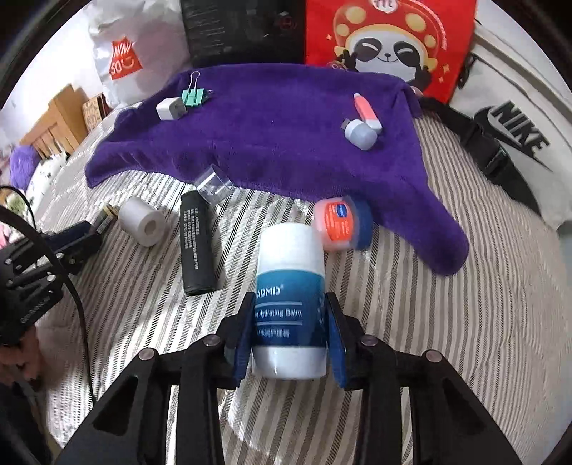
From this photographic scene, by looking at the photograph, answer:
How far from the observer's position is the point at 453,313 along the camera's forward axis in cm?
11.6

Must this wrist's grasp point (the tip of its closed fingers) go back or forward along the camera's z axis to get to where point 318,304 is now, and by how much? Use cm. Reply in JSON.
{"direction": "back", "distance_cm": 3.1}

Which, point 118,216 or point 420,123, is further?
point 420,123

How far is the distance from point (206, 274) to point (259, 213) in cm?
5.8

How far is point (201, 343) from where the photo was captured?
7.3 centimetres

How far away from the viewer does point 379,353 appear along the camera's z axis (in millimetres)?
68

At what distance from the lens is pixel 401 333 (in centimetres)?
11.3

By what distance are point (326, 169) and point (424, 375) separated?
0.118 m

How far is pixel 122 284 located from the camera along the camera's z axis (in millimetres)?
130

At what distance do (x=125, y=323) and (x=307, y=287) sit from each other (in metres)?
0.132

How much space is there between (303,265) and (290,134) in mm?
145

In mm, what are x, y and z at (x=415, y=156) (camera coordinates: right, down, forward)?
(92, -64, 135)

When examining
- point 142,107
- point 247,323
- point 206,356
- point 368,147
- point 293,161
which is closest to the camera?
point 206,356

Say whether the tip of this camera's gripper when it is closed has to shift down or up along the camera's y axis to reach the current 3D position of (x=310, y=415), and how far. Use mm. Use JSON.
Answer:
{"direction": "down", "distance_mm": 58}

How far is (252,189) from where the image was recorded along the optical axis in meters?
0.165

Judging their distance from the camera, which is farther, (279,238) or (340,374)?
(279,238)

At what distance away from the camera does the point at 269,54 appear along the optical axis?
25.1 cm

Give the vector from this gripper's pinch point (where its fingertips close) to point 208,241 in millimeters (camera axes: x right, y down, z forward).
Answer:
(-56, -38, 10)

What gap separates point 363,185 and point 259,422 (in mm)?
152

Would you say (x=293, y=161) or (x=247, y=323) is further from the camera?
(x=293, y=161)

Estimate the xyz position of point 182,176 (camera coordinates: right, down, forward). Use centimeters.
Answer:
(-9.2, -5.7, 16.5)

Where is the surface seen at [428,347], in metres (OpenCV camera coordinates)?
(0.087, 0.065, 0.107)

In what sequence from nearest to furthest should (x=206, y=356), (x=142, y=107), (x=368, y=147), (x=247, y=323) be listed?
(x=206, y=356)
(x=247, y=323)
(x=368, y=147)
(x=142, y=107)

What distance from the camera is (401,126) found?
168 millimetres

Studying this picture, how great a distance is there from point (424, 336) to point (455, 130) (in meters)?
0.290

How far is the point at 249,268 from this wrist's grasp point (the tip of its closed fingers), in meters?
0.035

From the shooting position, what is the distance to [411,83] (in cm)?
21.8
